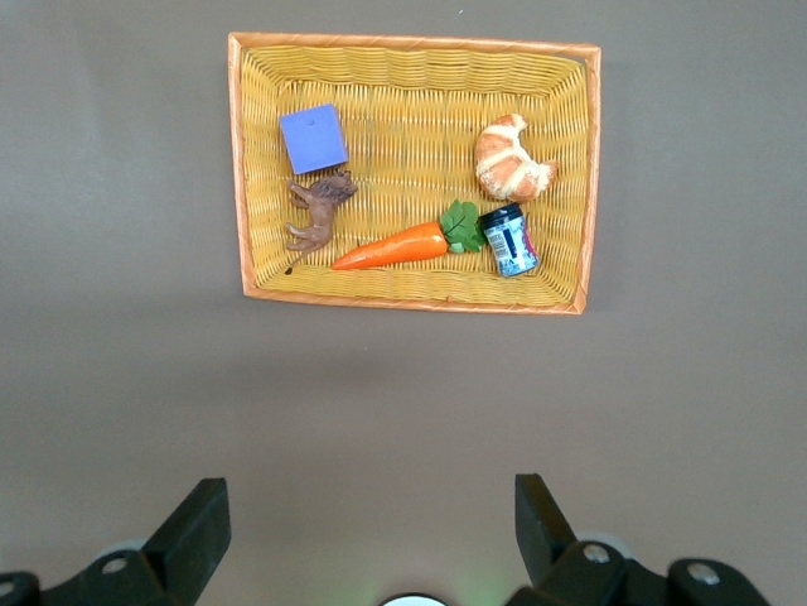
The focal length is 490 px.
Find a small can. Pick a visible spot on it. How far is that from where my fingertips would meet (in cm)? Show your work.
Where the fingertips would meet: pixel (374, 482), depth ≈ 16.4 cm
Small can: pixel (502, 226), depth ≈ 55.5 cm
Ahead = object depth − fingertip depth = 55.5 − 16.4 = 39.1 cm
Right of the fingertips ≈ 12.0 cm
Down from the fingertips ≈ -14.9 cm
Straight-line distance = √(ahead² + right² + down²) = √(39.1² + 12.0² + (-14.9)²) = 43.5 cm
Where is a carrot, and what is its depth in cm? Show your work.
Pixel: (421, 243)
Edge pixels: (340, 269), (443, 235)
Span in pixels = √((443 − 340)² + (269 − 235)²) = 108 px
Physical span ≈ 13.2 cm
Depth = focal length × physical span ÷ span in pixels = 490 × 13.2 ÷ 108 = 59.9 cm
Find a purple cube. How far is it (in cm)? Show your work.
Pixel: (312, 131)
Edge pixels: (306, 110), (320, 168)
Span in pixels = √((320 − 306)² + (168 − 110)²) = 60 px
Physical span ≈ 6.2 cm
Depth = focal length × physical span ÷ span in pixels = 490 × 6.2 ÷ 60 = 50.6 cm
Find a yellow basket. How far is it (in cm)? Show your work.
Pixel: (416, 100)
Edge pixels: (235, 168), (597, 179)
Span in pixels = √((597 − 235)² + (179 − 168)²) = 362 px
Physical span ≈ 39.5 cm
Depth = focal length × physical span ÷ span in pixels = 490 × 39.5 ÷ 362 = 53.5 cm
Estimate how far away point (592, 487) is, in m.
0.645
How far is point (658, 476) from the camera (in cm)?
63.9
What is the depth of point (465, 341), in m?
0.616
